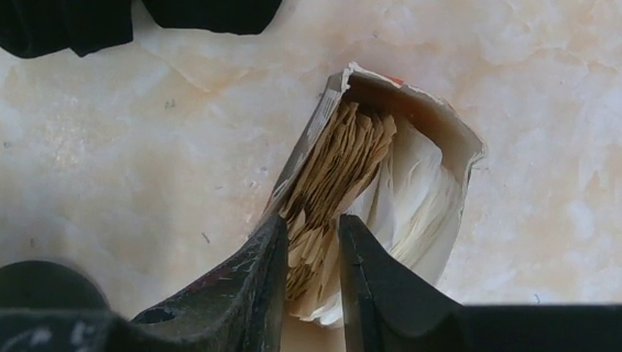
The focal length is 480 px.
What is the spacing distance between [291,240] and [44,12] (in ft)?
0.50

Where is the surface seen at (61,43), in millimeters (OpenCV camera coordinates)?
(-119, -63, 227)

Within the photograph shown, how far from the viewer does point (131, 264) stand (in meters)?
0.30

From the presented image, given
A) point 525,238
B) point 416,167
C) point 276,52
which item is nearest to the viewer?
point 416,167

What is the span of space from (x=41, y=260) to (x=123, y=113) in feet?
0.35

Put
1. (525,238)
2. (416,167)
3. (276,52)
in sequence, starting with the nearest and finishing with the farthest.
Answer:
(416,167), (276,52), (525,238)

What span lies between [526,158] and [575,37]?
75 millimetres

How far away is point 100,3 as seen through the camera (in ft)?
0.75

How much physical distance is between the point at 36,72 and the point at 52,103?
0.02 metres

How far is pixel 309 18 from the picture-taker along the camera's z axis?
0.27 metres

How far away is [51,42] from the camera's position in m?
0.22

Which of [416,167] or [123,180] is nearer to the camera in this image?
[416,167]

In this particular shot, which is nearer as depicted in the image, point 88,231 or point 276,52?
point 276,52

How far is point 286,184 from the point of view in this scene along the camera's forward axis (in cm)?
17.1

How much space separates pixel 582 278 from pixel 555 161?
8.0 centimetres

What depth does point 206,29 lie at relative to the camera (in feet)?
0.85

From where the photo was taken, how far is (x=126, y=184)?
290mm

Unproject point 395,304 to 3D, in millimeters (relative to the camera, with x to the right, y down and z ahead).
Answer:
(14, 21, 79)

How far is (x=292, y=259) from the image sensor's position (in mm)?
177

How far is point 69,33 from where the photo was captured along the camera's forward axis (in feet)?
0.73

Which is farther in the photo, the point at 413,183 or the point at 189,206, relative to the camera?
the point at 189,206

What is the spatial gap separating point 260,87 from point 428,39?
101 millimetres

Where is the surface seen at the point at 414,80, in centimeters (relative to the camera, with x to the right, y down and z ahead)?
(6.1, -5.6, 27.4)
